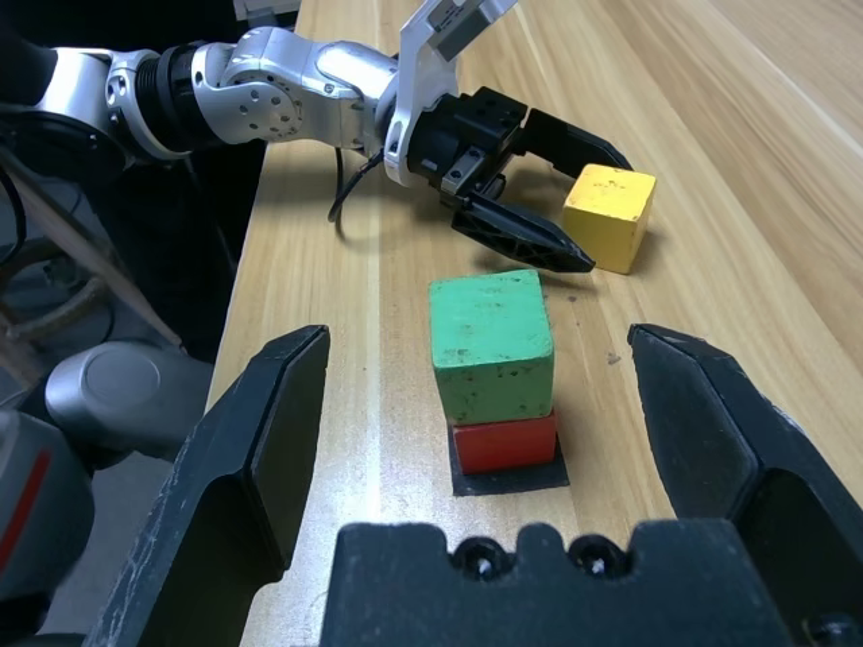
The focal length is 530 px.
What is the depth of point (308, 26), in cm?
56.1
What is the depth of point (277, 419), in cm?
9.2
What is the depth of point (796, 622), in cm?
7.2
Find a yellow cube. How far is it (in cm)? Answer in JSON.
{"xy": [607, 209], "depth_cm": 26.8}
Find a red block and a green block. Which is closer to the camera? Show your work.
Red block: pixel (495, 445), depth ~ 21.0 cm
Green block: pixel (492, 344), depth ~ 17.2 cm
Depths: 17.2 < 21.0
Closer to the camera: green block
